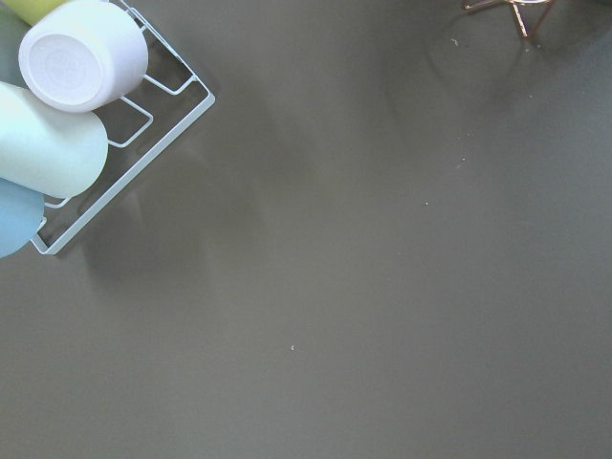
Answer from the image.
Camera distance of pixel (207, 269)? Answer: Approx. 41.6 cm.
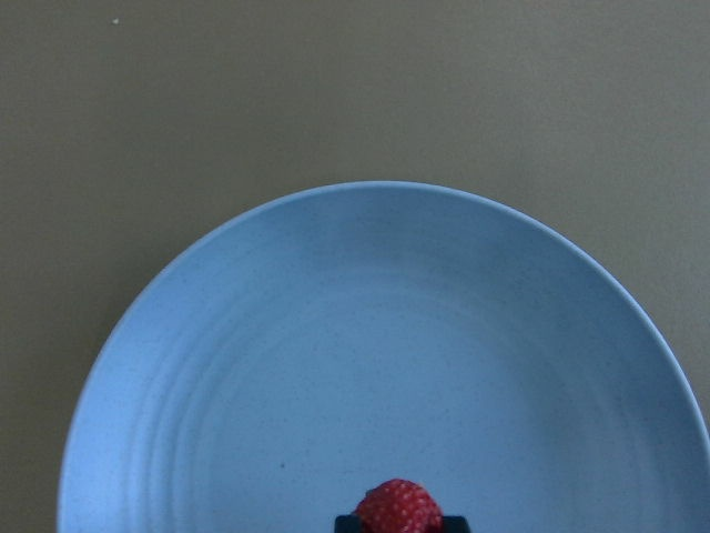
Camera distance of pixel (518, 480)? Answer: Approx. 19.5 cm.
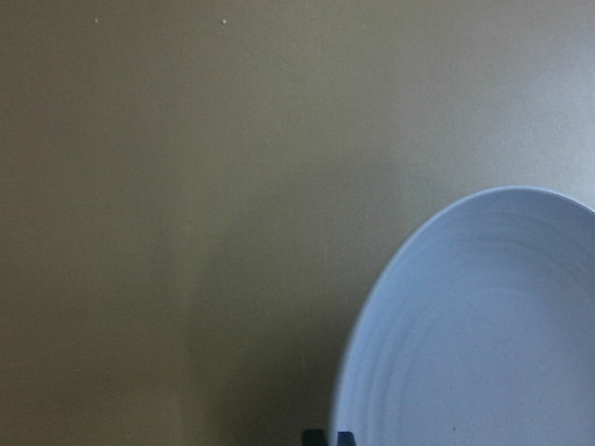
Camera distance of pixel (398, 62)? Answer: Approx. 28.4 cm.
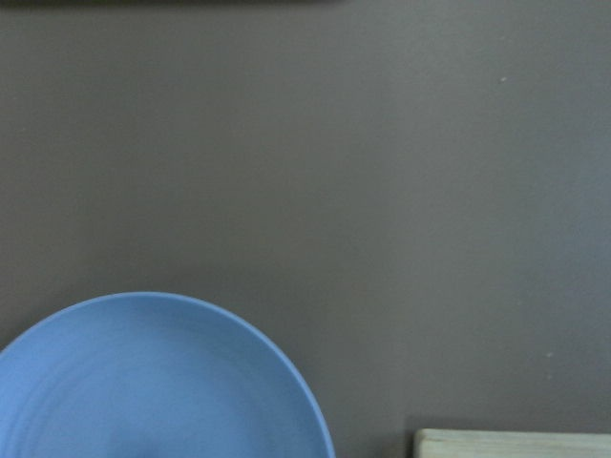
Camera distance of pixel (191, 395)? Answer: Approx. 27.1 cm.
